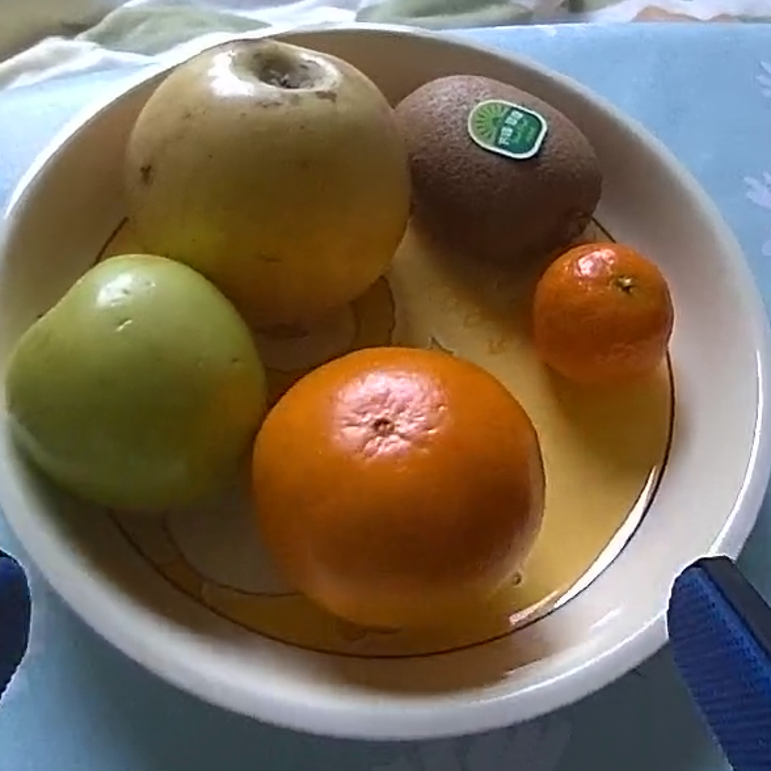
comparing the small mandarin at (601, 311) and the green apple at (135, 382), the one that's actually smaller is the small mandarin.
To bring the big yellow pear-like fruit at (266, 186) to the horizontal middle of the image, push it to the right.
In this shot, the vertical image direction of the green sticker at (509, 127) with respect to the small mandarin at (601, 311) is up.
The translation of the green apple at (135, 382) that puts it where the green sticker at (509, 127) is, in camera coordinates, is 8.3 cm to the right, 6.4 cm up and 5.9 cm forward.
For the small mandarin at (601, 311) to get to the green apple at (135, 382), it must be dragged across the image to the left.
